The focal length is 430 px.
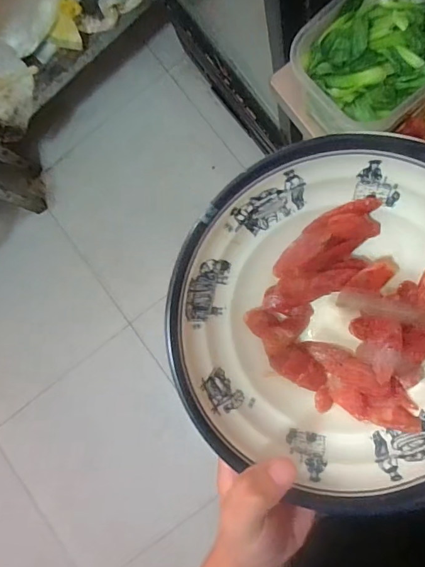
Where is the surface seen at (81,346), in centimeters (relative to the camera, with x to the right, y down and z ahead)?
(-45.4, 22.5, 154.2)

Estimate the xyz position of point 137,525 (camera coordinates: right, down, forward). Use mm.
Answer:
(-266, 875, 1544)

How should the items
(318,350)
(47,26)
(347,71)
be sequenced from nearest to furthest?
(318,350), (347,71), (47,26)

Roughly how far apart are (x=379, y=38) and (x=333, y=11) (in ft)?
0.19

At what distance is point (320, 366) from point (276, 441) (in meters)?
0.06

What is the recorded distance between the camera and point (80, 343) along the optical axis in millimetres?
1541

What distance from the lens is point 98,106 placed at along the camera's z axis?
152.4 cm

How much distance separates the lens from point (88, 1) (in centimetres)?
121.0

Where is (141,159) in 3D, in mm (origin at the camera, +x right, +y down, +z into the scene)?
(-232, -415, 1483)

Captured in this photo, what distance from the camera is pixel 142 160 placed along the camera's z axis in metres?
1.48

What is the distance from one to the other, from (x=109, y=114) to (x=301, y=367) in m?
1.42

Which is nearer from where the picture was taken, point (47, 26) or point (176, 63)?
point (47, 26)

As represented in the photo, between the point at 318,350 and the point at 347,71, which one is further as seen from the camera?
the point at 347,71

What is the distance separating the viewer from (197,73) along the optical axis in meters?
1.39

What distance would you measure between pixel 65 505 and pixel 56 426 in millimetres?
278

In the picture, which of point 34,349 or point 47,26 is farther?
point 34,349

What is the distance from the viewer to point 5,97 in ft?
4.13

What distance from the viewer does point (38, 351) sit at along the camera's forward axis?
1.53 meters

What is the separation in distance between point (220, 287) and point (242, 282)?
0.02 m

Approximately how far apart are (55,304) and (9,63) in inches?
29.06

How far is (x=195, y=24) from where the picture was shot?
111.0cm

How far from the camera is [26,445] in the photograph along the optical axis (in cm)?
153.6

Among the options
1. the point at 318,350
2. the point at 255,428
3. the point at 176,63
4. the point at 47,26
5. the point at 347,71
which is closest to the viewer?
the point at 255,428
